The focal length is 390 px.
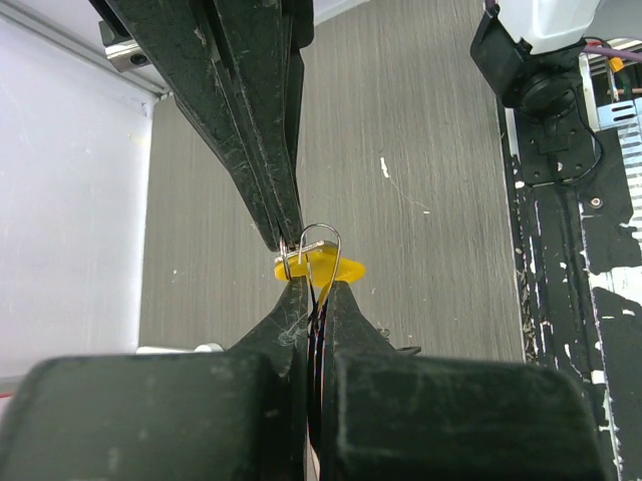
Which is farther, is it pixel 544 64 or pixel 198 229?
pixel 198 229

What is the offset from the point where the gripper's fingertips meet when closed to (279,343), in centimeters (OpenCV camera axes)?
(-0.7, 0.5, -6.4)

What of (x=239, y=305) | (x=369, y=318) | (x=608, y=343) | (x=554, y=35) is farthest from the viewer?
(x=239, y=305)

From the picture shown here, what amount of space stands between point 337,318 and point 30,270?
76.5cm

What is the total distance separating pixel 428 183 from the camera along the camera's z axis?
1.674 feet

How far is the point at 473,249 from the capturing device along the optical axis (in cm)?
46.8

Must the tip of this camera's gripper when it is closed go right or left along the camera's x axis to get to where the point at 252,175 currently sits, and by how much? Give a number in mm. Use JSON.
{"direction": "left", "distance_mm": 19}

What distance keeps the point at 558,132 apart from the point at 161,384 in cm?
49.6

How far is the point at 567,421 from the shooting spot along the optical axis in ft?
0.105

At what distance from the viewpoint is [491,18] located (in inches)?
13.60

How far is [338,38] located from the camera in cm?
62.8

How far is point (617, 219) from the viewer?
39.4cm

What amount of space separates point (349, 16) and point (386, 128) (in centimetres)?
21.7

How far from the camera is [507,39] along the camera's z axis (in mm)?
337

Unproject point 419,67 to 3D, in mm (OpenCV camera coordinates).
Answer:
(137, -242, 542)

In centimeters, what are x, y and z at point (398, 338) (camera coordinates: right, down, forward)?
(9.9, 12.3, 50.2)

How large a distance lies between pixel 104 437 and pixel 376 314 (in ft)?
1.660

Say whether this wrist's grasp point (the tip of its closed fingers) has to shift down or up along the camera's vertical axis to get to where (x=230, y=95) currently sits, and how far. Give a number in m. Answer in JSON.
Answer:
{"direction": "up", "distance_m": 0.057}

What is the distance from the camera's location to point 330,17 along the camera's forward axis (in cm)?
64.3

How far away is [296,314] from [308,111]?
583mm

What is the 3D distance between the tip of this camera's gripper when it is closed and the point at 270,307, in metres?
0.485

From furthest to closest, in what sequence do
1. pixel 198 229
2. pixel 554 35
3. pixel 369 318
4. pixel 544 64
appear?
pixel 198 229, pixel 369 318, pixel 544 64, pixel 554 35

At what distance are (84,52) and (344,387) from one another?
0.960 m

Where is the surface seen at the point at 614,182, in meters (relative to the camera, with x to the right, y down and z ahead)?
(0.301, -0.061, 0.399)

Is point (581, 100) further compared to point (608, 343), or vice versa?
point (581, 100)

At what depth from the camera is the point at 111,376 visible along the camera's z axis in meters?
0.034

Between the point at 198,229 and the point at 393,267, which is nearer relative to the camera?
the point at 393,267
